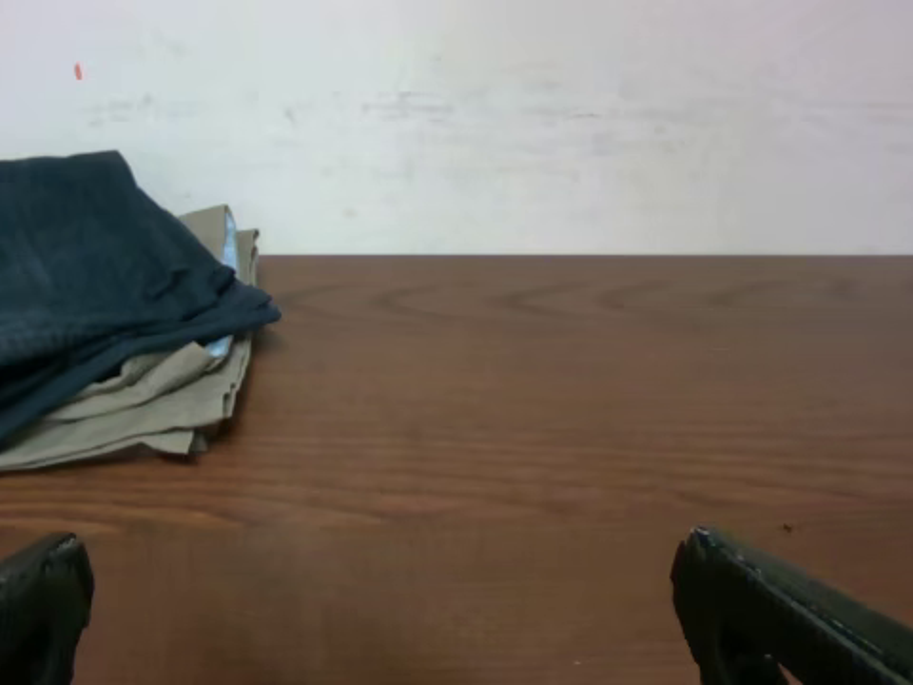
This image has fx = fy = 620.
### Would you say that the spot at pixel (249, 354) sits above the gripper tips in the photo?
yes

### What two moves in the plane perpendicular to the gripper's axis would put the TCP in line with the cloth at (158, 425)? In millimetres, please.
125 millimetres left, 118 millimetres down

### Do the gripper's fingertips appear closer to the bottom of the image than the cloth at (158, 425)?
yes

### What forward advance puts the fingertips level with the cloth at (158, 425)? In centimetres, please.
21.6 centimetres

